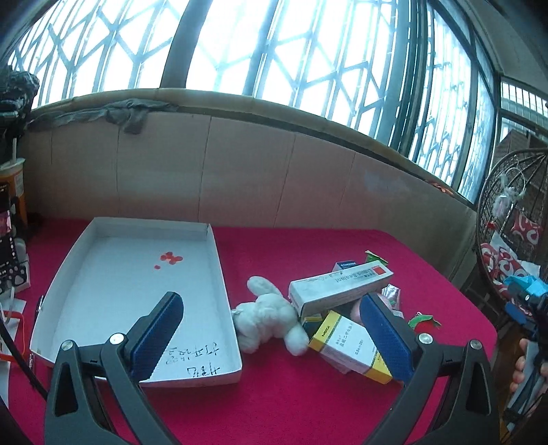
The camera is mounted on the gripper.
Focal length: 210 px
[request] please estimate depth for the spot at pixel (244, 266)
[reply] 37.8 centimeters
[request] How far is the spot at pixel (222, 326) from where the picture was taken?
[reply] 24.8 centimeters
[request] Checking: how far is the spot at pixel (244, 266) from the spot at pixel (245, 219)?
[reply] 15.9 centimeters
[request] For this image, is the camera closer to the spot at pixel (254, 397) or not, when compared with the spot at pixel (245, 219)?
[reply] Yep
[request] closer one? the spot at pixel (438, 281) / the spot at pixel (283, 343)
[reply] The spot at pixel (283, 343)
[request] how far between the spot at pixel (222, 326) and the spot at pixel (283, 343)
[reply] 8.2 centimeters
[request] depth of the spot at pixel (160, 335)
[reply] 8.0 centimeters
